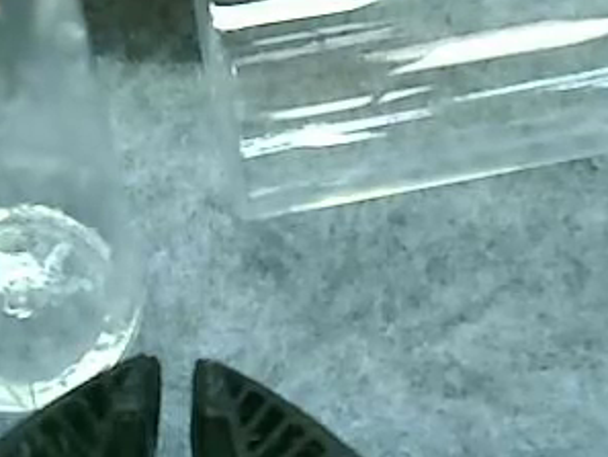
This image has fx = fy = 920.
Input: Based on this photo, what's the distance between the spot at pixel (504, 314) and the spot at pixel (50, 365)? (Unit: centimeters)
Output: 8 cm
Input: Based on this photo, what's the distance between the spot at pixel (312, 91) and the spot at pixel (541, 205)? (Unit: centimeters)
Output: 5 cm
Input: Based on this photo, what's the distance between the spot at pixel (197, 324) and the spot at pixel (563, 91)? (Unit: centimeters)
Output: 8 cm
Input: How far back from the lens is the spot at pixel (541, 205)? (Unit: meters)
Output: 0.16 m
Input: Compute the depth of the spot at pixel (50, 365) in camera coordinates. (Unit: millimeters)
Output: 155 mm
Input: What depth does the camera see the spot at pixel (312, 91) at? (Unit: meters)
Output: 0.17 m
